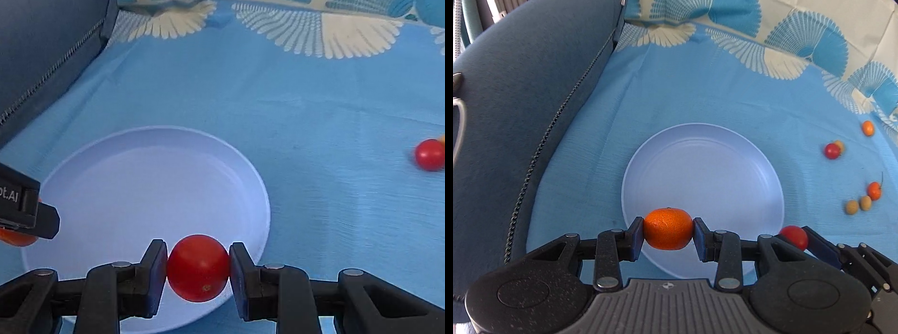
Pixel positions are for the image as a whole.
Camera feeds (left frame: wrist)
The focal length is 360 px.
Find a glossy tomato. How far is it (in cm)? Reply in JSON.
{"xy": [198, 268], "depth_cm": 12.8}
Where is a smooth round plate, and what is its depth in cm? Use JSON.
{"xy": [150, 169], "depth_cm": 32.1}
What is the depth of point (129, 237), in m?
0.28
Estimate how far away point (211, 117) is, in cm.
38.0
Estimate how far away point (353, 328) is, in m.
0.07
